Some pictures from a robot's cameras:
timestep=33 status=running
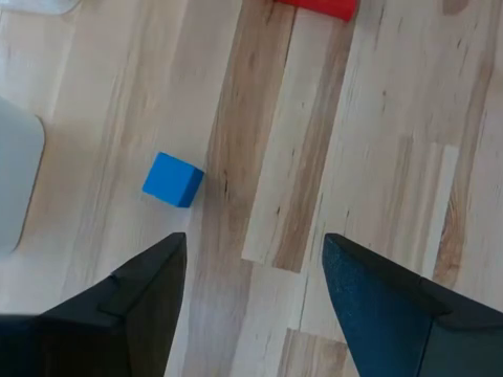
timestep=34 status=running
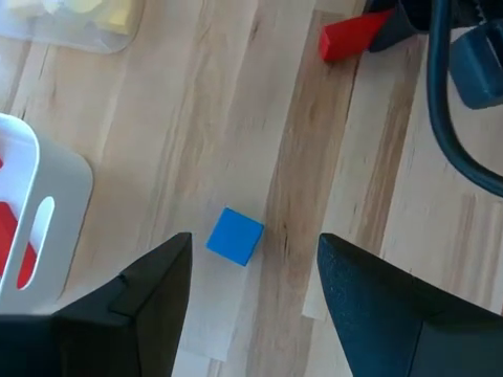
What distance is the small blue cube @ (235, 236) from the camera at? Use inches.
~8.9 in
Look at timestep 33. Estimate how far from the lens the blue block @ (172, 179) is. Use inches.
~9.2 in
